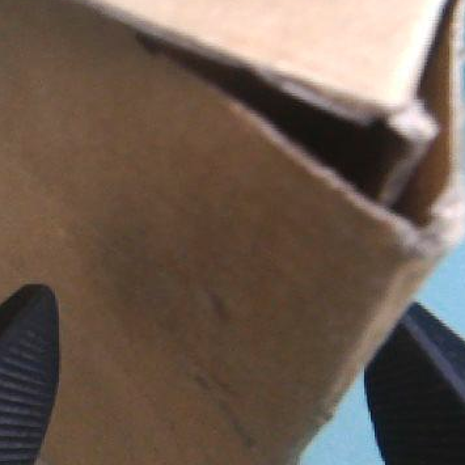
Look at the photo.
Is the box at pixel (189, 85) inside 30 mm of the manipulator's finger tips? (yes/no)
no

